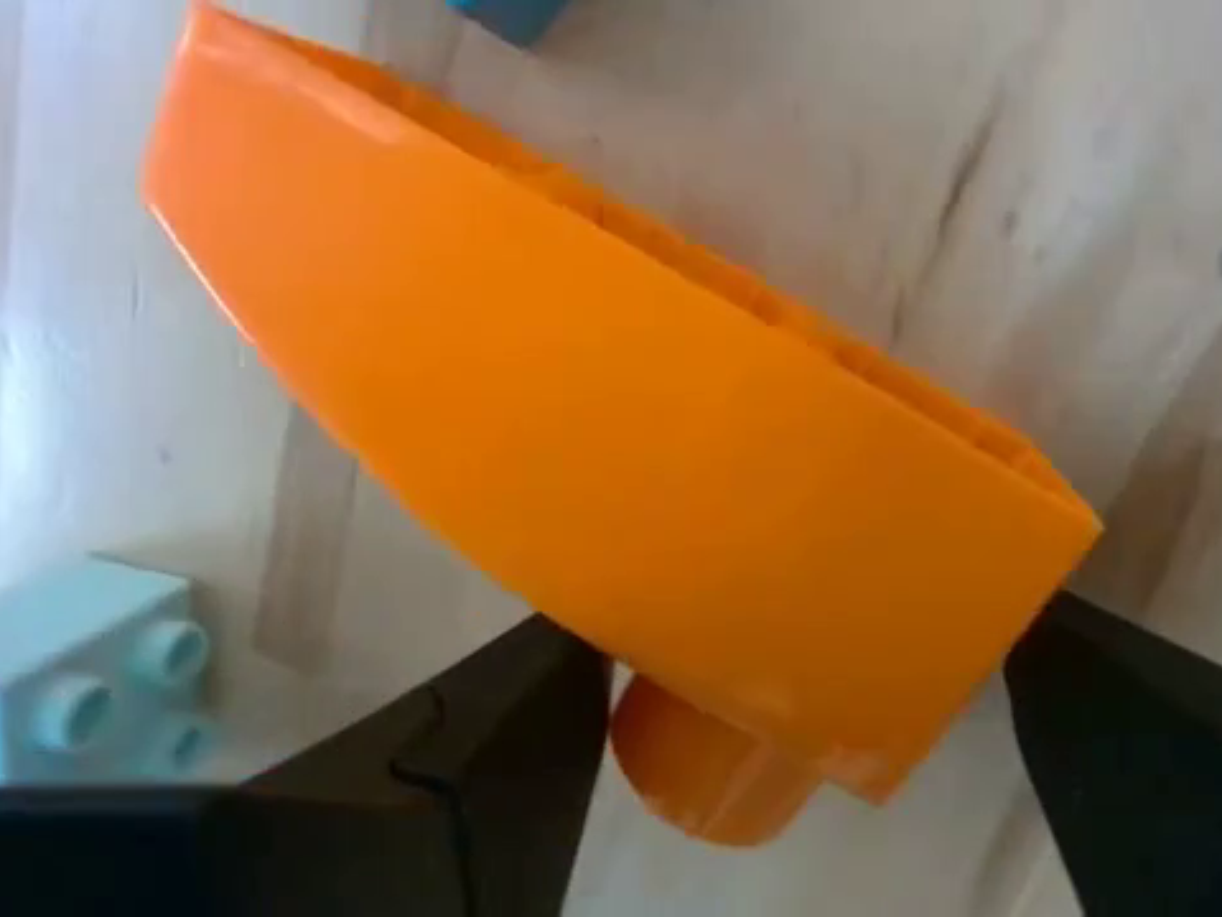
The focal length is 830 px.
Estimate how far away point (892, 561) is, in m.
0.07
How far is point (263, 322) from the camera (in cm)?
7.7
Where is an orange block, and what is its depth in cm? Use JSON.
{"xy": [795, 533], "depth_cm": 7.0}
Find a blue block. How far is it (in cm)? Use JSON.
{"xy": [54, 671], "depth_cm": 10.2}
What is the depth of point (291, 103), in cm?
7.4
